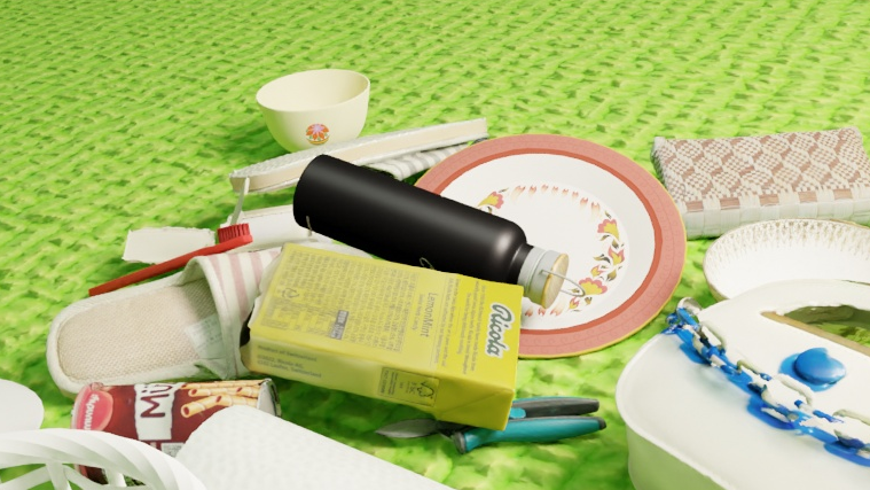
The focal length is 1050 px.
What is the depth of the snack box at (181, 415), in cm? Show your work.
Edges: (72, 420), (280, 413)
Physical size across the view ≈ 13.4 cm
Apparent size = √((280 − 72)² + (420 − 413)²) = 208 px
Depth = focal length × physical size / apparent size = 1050 × 13.4 / 208 = 67.6 cm
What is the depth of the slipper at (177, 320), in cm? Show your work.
Edges: (54, 381), (279, 246)
Physical size across the view ≈ 19.4 cm
Apparent size = √((279 − 54)² + (381 − 246)²) = 262 px
Depth = focal length × physical size / apparent size = 1050 × 19.4 / 262 = 77.7 cm
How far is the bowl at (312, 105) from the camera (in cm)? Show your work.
Edges: (255, 98), (368, 98)
Physical size across the view ≈ 11.9 cm
Apparent size = 368 − 255 = 113 px
Depth = focal length × physical size / apparent size = 1050 × 11.9 / 113 = 110.6 cm
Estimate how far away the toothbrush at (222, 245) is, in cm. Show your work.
Edges: (89, 290), (250, 232)
Physical size across the view ≈ 13.8 cm
Apparent size = √((250 − 89)² + (290 − 232)²) = 171 px
Depth = focal length × physical size / apparent size = 1050 × 13.8 / 171 = 84.7 cm
